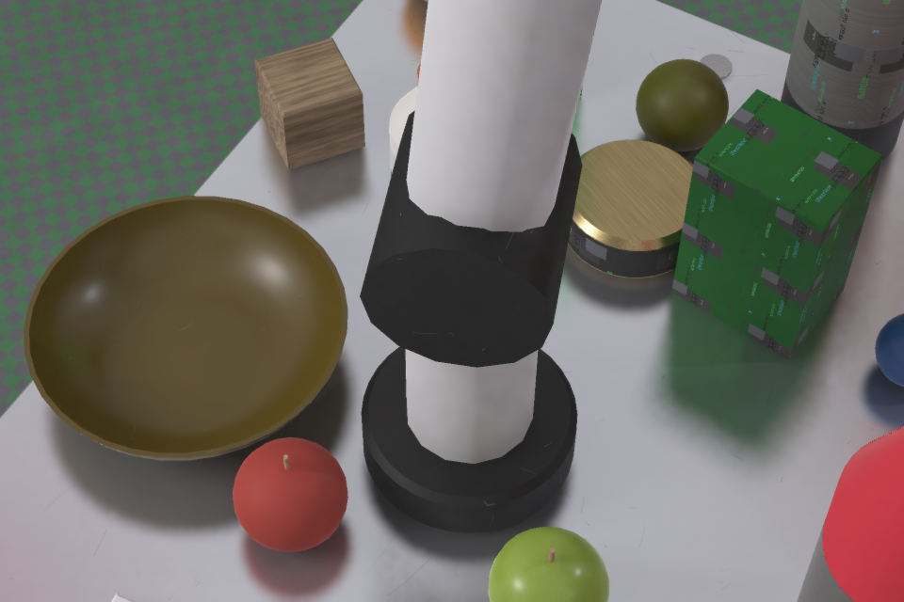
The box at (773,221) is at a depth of 97 cm.
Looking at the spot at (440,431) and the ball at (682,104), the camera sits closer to the spot at (440,431).
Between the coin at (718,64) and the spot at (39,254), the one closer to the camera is the coin at (718,64).
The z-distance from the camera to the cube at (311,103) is 109 cm.
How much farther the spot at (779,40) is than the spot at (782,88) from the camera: 129 cm.
